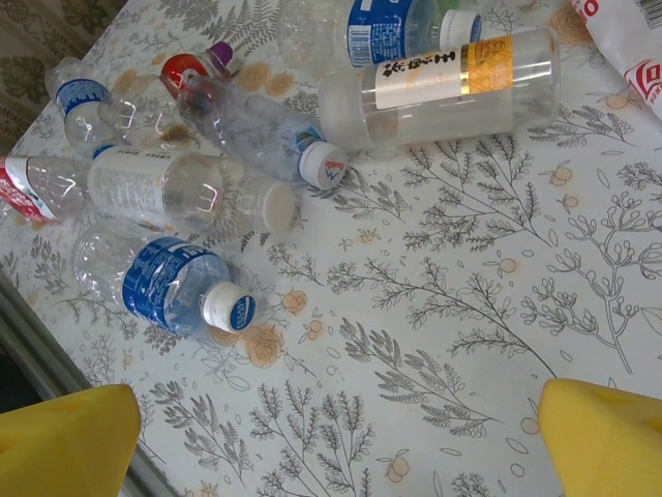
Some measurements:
Suppose each object is pasted where the other one was. Is the red-lettered bottle at <42, 186> now to the right or left of the blue-labelled bottle at <171, 282>? -> right
Rotating the image by a half turn, which half holds the blue-labelled bottle at <171, 282>, right or left? -> right
If this photo were placed immediately to the left of another photo, would the red-lettered bottle at <42, 186> be closer to the join than to this photo's outer edge? -> no
